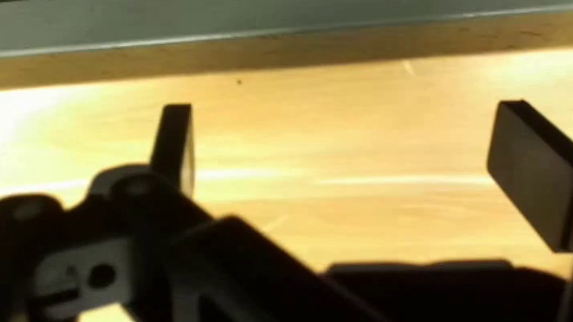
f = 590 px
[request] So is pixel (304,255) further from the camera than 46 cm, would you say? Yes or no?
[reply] no
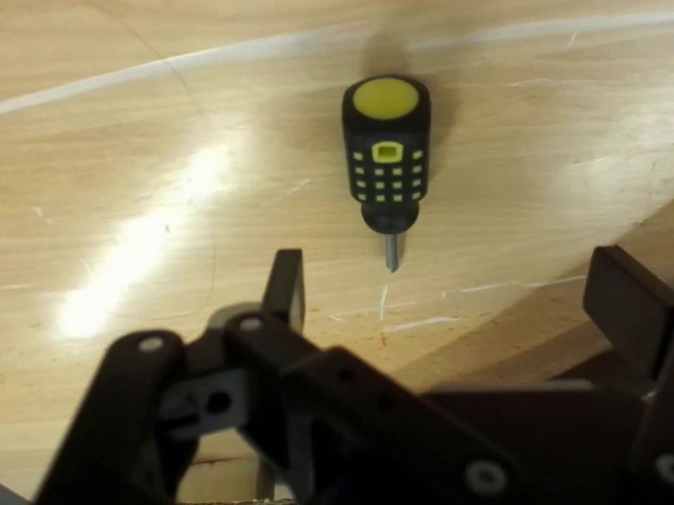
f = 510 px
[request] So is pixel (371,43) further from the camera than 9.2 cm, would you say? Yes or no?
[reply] yes
